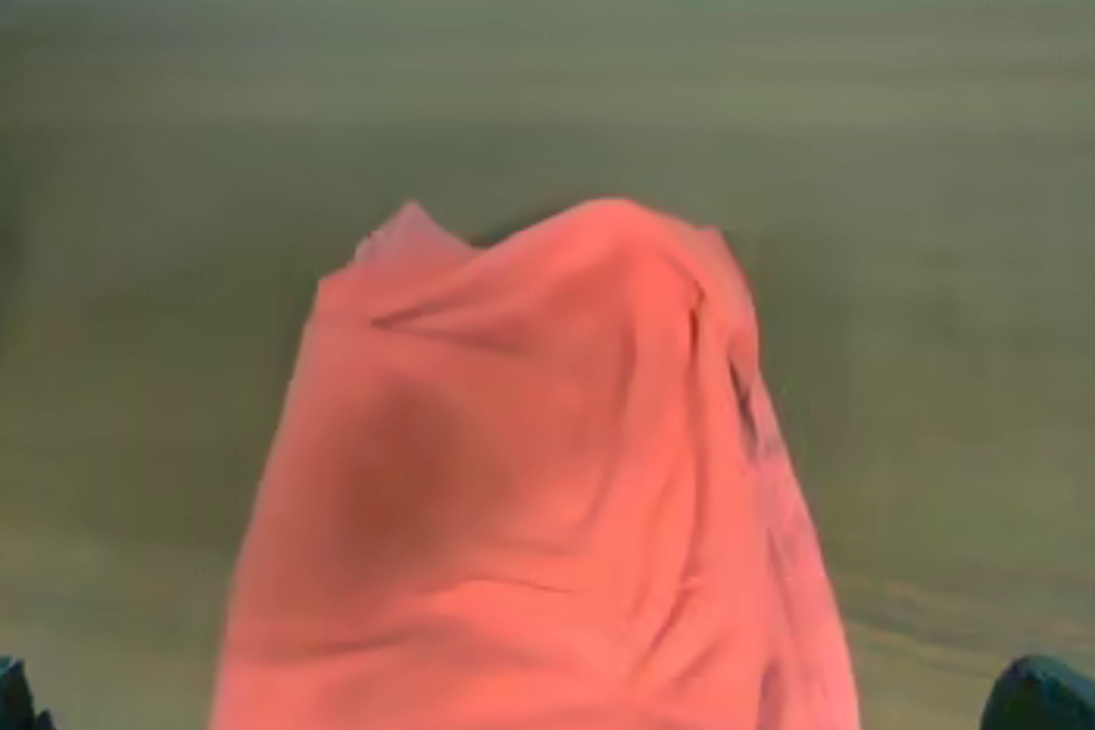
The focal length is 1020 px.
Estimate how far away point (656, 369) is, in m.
0.429
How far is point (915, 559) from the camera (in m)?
0.394
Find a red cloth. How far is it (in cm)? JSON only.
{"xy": [535, 706], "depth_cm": 37.3}
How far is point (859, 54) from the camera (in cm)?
54.3
